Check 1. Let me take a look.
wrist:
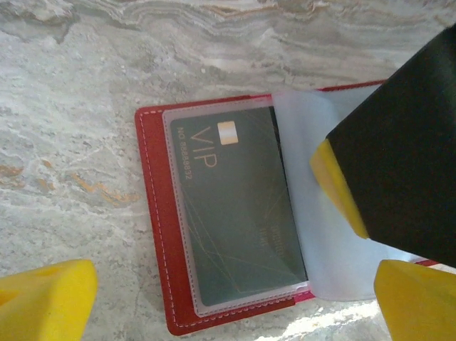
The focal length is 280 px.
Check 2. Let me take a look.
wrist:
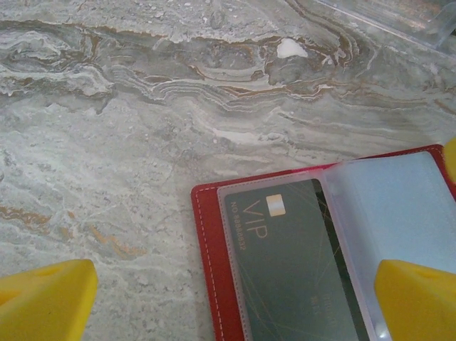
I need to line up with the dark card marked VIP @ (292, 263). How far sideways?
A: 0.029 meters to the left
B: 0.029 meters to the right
B
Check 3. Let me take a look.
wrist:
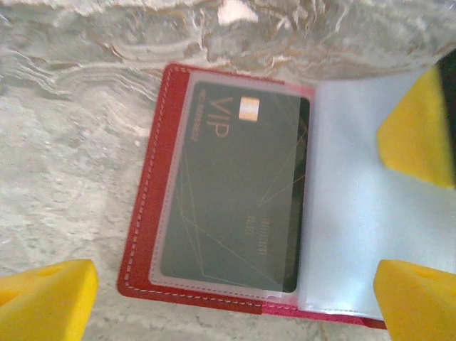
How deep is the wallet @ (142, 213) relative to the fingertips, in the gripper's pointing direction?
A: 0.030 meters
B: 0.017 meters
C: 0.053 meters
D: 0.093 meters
A
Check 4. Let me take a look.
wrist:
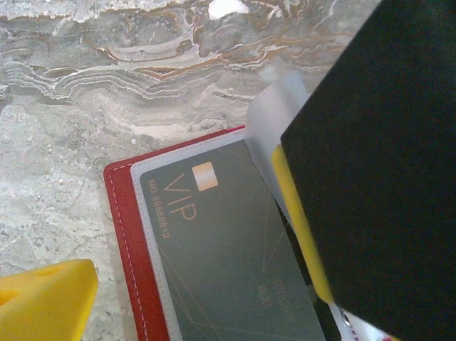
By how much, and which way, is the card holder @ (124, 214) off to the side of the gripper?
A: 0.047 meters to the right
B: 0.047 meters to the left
B
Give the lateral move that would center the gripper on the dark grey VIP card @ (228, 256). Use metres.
0.003 meters to the left
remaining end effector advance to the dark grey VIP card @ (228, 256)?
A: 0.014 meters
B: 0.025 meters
A
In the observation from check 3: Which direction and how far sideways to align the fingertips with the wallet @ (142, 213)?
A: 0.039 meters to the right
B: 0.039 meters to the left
B
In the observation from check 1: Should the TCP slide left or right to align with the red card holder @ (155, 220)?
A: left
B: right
A
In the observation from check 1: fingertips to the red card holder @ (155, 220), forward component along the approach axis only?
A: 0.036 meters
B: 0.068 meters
A
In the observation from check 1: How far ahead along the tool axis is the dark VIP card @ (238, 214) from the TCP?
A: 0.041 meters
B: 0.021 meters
A
